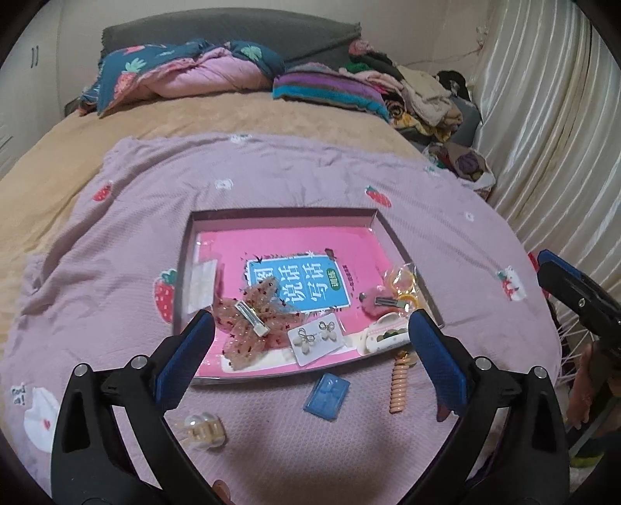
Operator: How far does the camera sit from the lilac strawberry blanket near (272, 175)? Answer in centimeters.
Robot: Its depth is about 46.1 centimeters.
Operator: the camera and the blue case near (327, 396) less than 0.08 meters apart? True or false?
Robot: false
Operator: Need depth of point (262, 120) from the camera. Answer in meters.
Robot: Its depth is about 0.714 meters.
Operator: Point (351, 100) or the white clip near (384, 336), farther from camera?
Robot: Point (351, 100), it's more distant.
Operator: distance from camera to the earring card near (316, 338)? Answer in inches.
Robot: Roughly 9.5 inches.
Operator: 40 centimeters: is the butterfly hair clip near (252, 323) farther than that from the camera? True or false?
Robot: false
